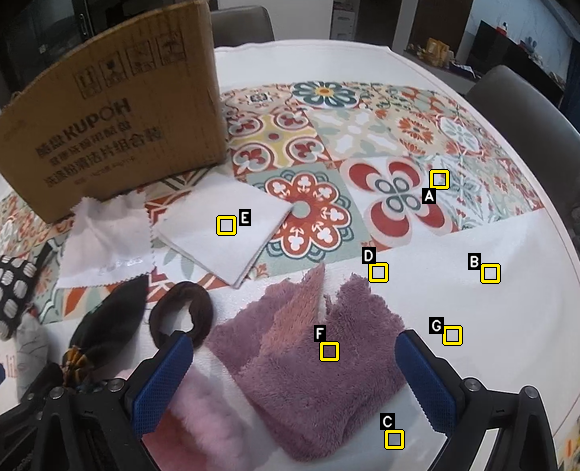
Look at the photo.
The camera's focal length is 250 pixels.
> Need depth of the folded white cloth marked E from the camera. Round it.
Roughly 7 inches.
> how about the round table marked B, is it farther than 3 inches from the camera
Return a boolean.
True
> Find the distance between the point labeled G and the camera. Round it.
Roughly 6 inches.
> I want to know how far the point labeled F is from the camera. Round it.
Roughly 5 inches.
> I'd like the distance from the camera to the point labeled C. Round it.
Roughly 4 inches.
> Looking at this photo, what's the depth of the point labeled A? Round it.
Roughly 9 inches.
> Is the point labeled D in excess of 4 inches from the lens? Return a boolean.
True
